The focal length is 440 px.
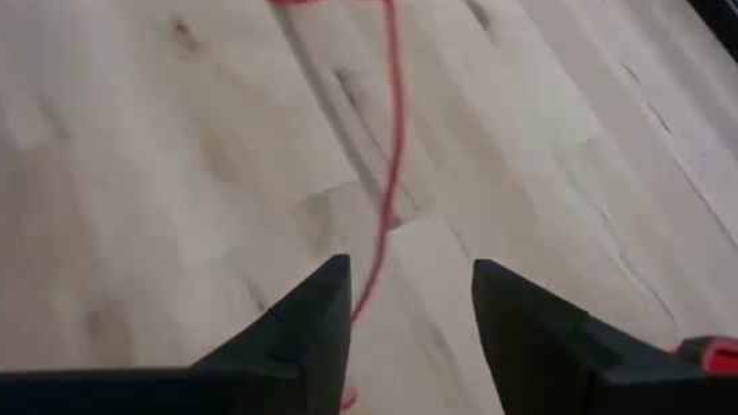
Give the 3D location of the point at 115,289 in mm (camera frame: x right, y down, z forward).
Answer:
(-102, 33, 177)

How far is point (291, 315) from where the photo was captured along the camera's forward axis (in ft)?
0.241

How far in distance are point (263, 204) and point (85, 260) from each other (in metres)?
0.075

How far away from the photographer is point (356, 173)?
0.224 m

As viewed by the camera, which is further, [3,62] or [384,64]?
[384,64]

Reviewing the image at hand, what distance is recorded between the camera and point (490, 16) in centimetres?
29.4

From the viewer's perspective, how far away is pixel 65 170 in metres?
0.187

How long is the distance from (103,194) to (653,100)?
1.152 feet

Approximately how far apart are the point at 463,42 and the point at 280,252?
0.592ft

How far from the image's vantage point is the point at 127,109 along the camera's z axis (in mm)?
204

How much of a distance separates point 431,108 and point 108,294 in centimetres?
18.5

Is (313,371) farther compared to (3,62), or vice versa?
(3,62)

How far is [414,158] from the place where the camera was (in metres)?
0.237

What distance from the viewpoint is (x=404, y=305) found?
206 millimetres

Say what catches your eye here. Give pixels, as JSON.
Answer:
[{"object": "thin red cord", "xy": [397, 131]}]

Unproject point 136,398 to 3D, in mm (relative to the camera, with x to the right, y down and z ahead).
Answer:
(-19, 15, 36)

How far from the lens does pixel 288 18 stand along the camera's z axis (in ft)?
0.813

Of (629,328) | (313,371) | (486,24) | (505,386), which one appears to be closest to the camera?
(313,371)
